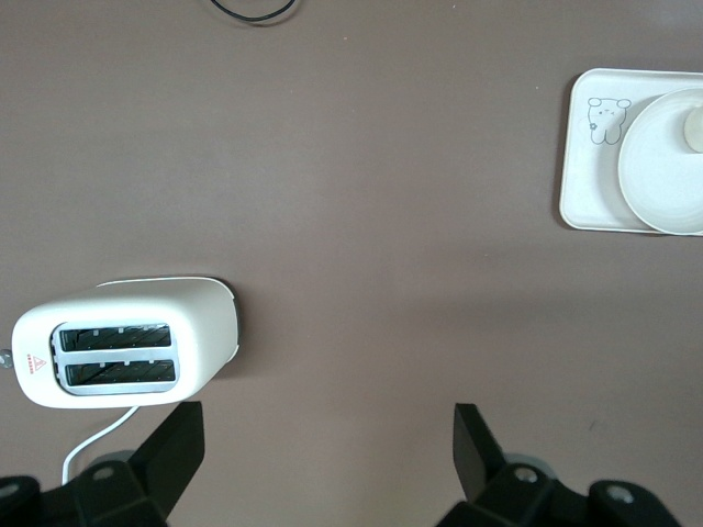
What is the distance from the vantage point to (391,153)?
60.5cm

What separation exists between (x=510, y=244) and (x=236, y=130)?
0.427 m

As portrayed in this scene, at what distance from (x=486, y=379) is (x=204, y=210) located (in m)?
0.489

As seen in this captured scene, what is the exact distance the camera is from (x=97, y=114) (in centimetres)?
60.2

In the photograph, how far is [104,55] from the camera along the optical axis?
0.592m

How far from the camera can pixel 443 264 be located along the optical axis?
2.048 feet

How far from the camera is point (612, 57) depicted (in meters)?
0.587

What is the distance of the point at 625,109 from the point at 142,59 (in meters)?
0.682

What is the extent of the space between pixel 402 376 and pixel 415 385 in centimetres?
2.6

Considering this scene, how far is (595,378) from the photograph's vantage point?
64.2cm

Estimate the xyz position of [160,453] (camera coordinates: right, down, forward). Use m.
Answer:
(-0.054, 0.052, 0.118)

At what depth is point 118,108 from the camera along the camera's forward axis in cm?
60.1

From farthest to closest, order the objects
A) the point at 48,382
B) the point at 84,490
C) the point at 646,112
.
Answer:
1. the point at 646,112
2. the point at 48,382
3. the point at 84,490

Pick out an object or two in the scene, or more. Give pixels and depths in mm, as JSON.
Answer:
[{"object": "toaster", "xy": [126, 340], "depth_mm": 517}]

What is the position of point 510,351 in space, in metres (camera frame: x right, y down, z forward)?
(0.234, 0.126, 0.639)

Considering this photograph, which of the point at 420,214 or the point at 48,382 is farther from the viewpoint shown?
the point at 420,214

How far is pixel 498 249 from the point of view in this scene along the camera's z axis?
2.037 ft
